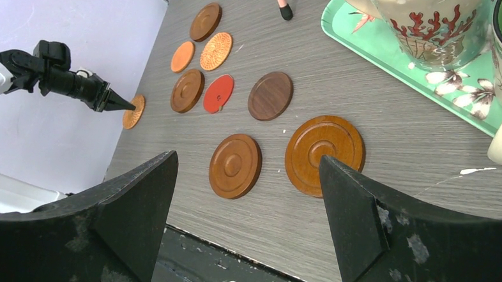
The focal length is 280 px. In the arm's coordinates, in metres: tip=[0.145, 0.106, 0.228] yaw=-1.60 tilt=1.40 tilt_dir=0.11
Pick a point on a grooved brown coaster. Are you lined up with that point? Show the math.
Grooved brown coaster: at (271, 94)
Where the gripper would land if it went straight down: (378, 215)
Offset right in the picture ≈ -0.130 m
Offset up in the picture ≈ 0.208 m
Picture right, in the arm's axes = (cos(yaw), sin(yaw)) = (cos(-1.60), sin(-1.60)) = (-0.029, -1.000)
Picture up, in the arm's axes = (-sin(yaw), cos(yaw)) = (1.000, -0.029)
Move = offset right × picture right + offset up × picture up = -0.130 × (-0.029, -1.000) + 0.208 × (1.000, -0.029) = (0.212, 0.124) m
New position = tip + move = (0.145, 0.106) + (0.212, 0.124) = (0.357, 0.230) m
Distance to move = √(0.212² + 0.124²) = 0.246 m
Lined up (within 0.02 m)? 0.246 ≥ 0.02, so no
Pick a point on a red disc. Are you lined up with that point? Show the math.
Red disc: at (218, 93)
Where the gripper would land if it went straight down: (378, 215)
Offset right in the picture ≈ -0.261 m
Offset up in the picture ≈ 0.267 m
Picture right, in the arm's axes = (cos(yaw), sin(yaw)) = (cos(-1.60), sin(-1.60)) = (-0.029, -1.000)
Picture up, in the arm's axes = (-sin(yaw), cos(yaw)) = (1.000, -0.029)
Move = offset right × picture right + offset up × picture up = -0.261 × (-0.029, -1.000) + 0.267 × (1.000, -0.029) = (0.275, 0.253) m
New position = tip + move = (0.145, 0.106) + (0.275, 0.253) = (0.420, 0.359) m
Distance to move = √(0.275² + 0.253²) = 0.374 m
Lined up (within 0.02 m)? 0.374 ≥ 0.02, so no
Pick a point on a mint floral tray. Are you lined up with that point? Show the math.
Mint floral tray: at (459, 89)
Where the gripper would land if it went straight down: (378, 215)
Offset right in the picture ≈ 0.108 m
Offset up in the picture ≈ 0.117 m
Picture right, in the arm's axes = (cos(yaw), sin(yaw)) = (cos(-1.60), sin(-1.60)) = (-0.029, -1.000)
Picture up, in the arm's axes = (-sin(yaw), cos(yaw)) = (1.000, -0.029)
Move = offset right × picture right + offset up × picture up = 0.108 × (-0.029, -1.000) + 0.117 × (1.000, -0.029) = (0.114, -0.111) m
New position = tip + move = (0.145, 0.106) + (0.114, -0.111) = (0.259, -0.005) m
Distance to move = √(0.114² + (-0.111)²) = 0.159 m
Lined up (within 0.02 m)? 0.159 ≥ 0.02, so no
